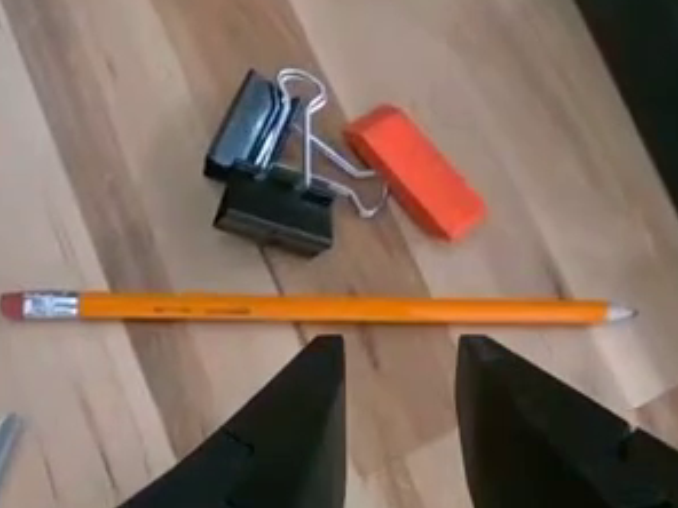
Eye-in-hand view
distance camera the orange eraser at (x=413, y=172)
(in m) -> 0.235 m
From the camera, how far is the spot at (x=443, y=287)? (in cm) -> 23.4 cm
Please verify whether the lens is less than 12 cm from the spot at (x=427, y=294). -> no
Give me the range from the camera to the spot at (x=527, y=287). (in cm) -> 23.9 cm
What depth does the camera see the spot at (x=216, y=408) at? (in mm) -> 212 mm
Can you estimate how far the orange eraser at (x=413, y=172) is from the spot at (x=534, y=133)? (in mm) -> 52 mm
